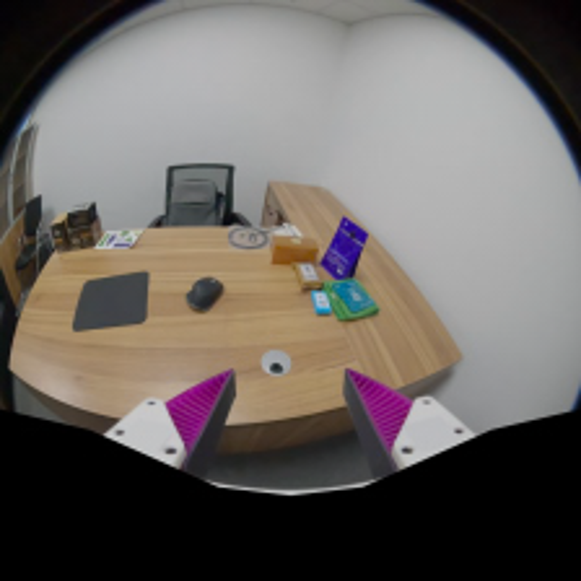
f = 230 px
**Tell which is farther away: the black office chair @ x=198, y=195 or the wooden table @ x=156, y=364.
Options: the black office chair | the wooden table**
the black office chair

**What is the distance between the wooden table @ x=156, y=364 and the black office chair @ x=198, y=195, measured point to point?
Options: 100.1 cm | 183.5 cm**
100.1 cm

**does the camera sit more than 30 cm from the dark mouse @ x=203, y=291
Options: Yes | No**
Yes

